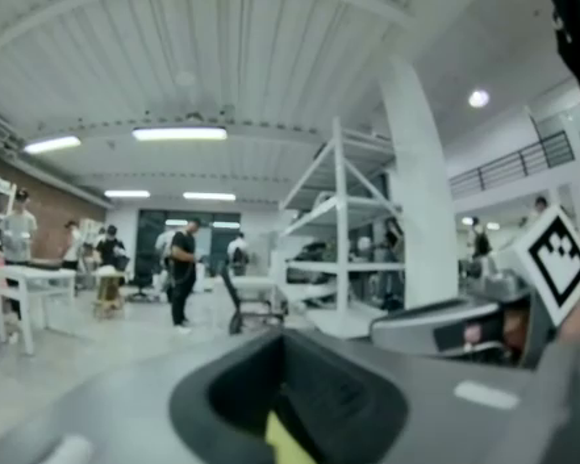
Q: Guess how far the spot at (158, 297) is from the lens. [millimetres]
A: Roughly 3905 mm from the viewpoint.
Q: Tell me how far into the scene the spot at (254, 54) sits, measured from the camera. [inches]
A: Approximately 58 in.
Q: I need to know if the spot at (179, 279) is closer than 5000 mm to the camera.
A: yes
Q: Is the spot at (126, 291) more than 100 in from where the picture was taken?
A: yes
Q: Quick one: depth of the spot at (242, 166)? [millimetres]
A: It's 3831 mm away.
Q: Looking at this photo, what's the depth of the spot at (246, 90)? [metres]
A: 1.93 m from the camera.
